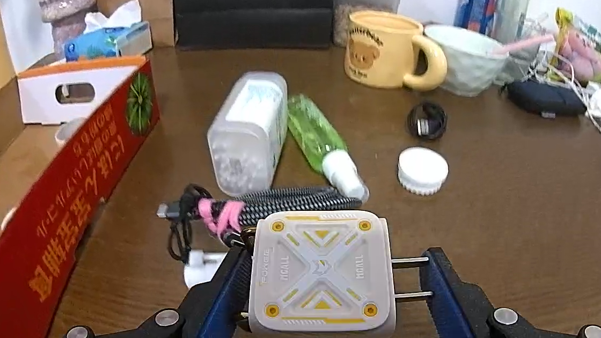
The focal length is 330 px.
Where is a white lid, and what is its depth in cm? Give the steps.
Position in the image: (423, 172)
Opposite edges: (398, 163), (445, 179)
Size in pixels = √((445 − 398)² + (179 − 163)²) = 50 px
Actual size ≈ 3.9 cm
Distance = focal length × actual size ÷ size in pixels = 330 × 3.9 ÷ 50 = 25.7 cm
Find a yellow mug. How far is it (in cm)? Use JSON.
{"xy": [384, 44], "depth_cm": 35.8}
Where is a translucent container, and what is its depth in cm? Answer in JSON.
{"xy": [247, 131], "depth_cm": 19.8}
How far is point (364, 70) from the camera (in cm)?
38.5
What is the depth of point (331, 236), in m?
0.098
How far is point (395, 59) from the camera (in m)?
0.370
